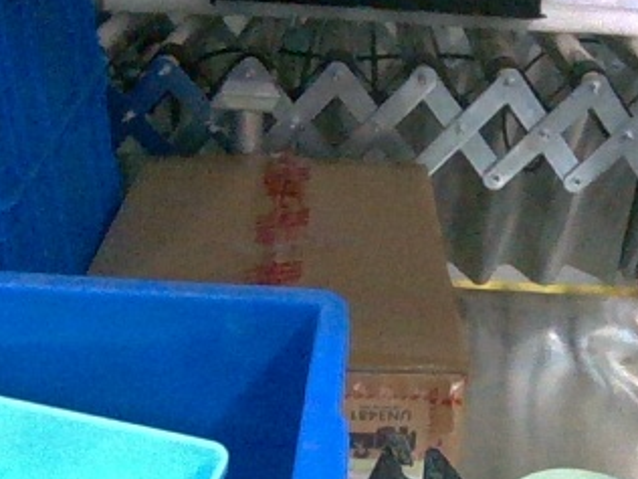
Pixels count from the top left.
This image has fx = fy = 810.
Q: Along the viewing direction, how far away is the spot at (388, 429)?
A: It's about 76.3 cm away.
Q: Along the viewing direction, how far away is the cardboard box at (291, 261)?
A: It's about 87.3 cm away.
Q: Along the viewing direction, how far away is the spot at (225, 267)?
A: It's about 85.9 cm away.
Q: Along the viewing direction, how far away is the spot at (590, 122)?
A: It's about 111.4 cm away.
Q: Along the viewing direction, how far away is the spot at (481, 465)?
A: It's about 85.7 cm away.
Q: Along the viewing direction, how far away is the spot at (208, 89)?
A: It's about 111.3 cm away.
